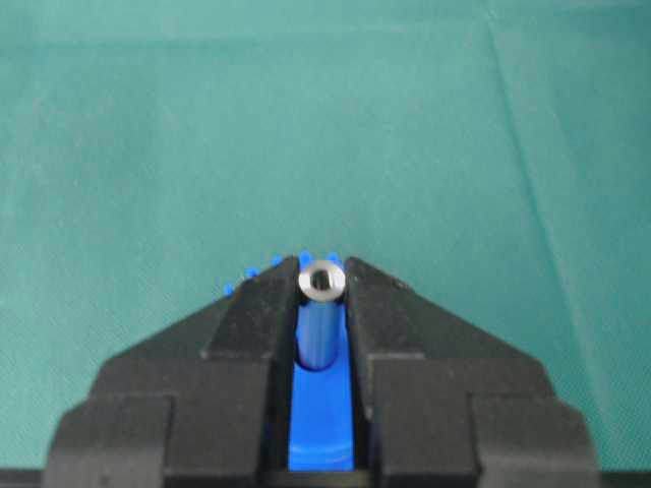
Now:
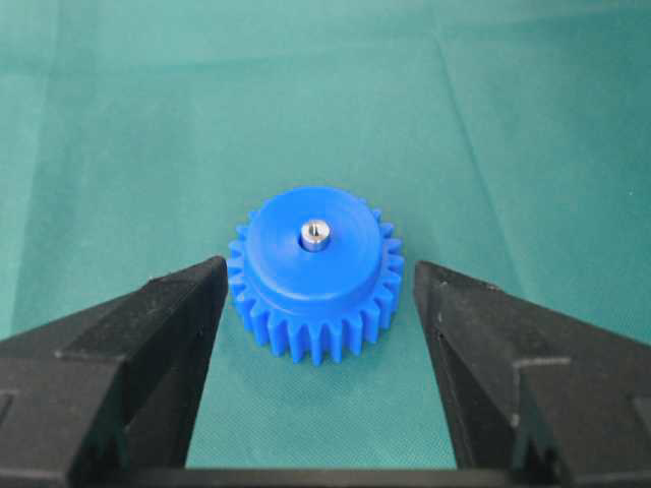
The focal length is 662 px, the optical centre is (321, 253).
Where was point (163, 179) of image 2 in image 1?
[114, 209]
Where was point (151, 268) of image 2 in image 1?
[89, 343]
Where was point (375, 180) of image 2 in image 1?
[400, 226]
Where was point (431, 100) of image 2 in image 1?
[478, 111]
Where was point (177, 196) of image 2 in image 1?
[131, 236]
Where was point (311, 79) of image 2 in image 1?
[320, 73]
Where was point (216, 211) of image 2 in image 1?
[182, 262]
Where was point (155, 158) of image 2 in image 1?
[104, 177]
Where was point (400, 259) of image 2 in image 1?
hidden
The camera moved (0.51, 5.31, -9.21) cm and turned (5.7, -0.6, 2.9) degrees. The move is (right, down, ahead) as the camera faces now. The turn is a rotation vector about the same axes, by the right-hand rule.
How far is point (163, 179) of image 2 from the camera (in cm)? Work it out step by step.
Match in image 1: (114, 209)
Lens distortion: small
Without the rotation = (114, 209) rotated by (-5.7, 0.6, -2.9) degrees = (121, 285)
Parallax in y = 285 - 179 = 106 px
Pixels from centre = 285 - 253 = 32 px
Depth = (focal length * move down - pixels from centre * move ahead) / parallax = (662 * 5.31 - 32 * (-9.21)) / 106 = (3515.22 - (-294.72)) / 106 = 3809.94 / 106 = 35.9 cm
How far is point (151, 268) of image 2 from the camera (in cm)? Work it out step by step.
Match in image 1: (89, 343)
Lens distortion: small
Without the rotation = (89, 343) rotated by (-5.7, 0.6, -2.9) degrees = (99, 422)
Parallax in y = 422 - 268 = 154 px
Pixels from centre = 422 - 253 = 169 px
Depth = (focal length * move down - pixels from centre * move ahead) / parallax = (662 * 5.31 - 169 * (-9.21)) / 154 = (3515.22 - (-1556.49)) / 154 = 5071.71 / 154 = 32.9 cm
